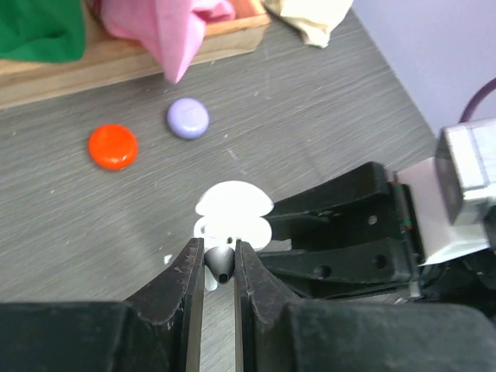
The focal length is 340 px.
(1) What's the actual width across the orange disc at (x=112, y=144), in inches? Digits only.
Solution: 1.9
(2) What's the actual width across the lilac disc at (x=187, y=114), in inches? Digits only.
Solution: 1.9
